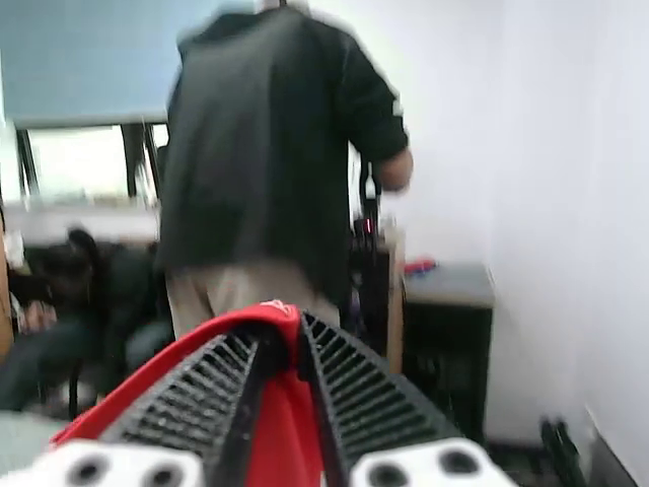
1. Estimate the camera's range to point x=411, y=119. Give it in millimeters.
About 1295 millimeters.
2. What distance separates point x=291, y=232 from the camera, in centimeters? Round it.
About 72 centimeters.
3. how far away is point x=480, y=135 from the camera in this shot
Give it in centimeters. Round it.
About 125 centimeters.
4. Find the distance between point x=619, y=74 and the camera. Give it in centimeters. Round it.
About 91 centimeters.
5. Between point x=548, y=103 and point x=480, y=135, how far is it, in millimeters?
About 184 millimeters.
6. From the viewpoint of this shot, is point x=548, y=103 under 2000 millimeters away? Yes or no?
Yes.
